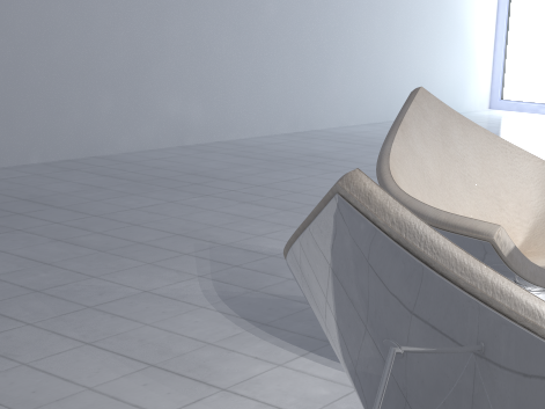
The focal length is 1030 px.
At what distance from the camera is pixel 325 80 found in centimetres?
869

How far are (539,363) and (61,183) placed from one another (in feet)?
14.1

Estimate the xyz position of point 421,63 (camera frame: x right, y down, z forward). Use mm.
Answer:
(1459, -1387, 10098)

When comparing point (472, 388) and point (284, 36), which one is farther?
point (284, 36)

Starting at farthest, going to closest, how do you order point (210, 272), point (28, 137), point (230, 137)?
point (230, 137) → point (28, 137) → point (210, 272)

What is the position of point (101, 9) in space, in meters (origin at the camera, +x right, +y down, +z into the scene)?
(-1.08, -1.23, 6.37)

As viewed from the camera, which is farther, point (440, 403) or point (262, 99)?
point (262, 99)

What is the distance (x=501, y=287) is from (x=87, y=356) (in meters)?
1.68

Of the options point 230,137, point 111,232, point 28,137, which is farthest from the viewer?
point 230,137

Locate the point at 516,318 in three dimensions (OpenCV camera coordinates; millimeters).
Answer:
(334, 154, 1451)

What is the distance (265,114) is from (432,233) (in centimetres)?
660

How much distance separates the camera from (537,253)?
3284 millimetres

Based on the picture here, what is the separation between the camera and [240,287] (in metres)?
3.68

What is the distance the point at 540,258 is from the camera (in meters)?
3.21

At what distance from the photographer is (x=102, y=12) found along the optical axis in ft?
20.9

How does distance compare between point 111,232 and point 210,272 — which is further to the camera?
point 111,232

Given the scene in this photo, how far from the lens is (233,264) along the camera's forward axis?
4.00 m

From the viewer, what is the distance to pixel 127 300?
3439 mm

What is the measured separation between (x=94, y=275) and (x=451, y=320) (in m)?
2.39

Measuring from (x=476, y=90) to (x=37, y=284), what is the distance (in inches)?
331

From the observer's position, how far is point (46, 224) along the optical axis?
14.8 feet

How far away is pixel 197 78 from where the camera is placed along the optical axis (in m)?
7.27

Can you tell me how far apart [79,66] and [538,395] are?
5147mm
